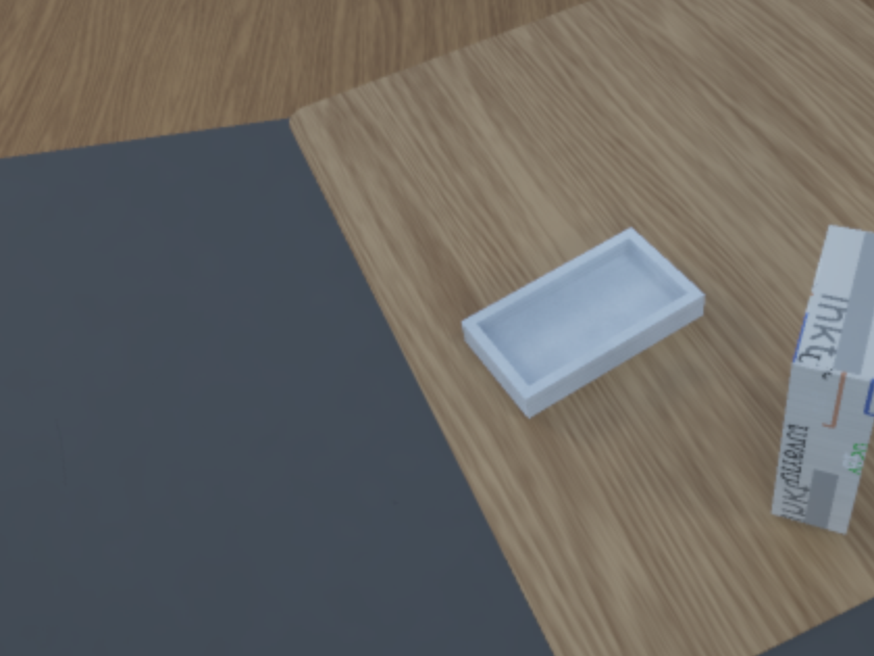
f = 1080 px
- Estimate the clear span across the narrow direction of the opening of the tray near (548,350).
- about 3.8 centimeters
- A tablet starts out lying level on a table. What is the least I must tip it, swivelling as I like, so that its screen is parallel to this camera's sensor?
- about 40 degrees
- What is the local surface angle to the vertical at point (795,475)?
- about 0 degrees
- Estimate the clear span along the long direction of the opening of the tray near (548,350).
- about 7.6 centimeters
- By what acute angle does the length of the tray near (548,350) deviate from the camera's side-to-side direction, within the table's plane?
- about 30 degrees
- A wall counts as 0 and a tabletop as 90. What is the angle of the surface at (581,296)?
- about 90 degrees
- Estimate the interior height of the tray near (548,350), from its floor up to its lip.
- about 0.8 centimeters
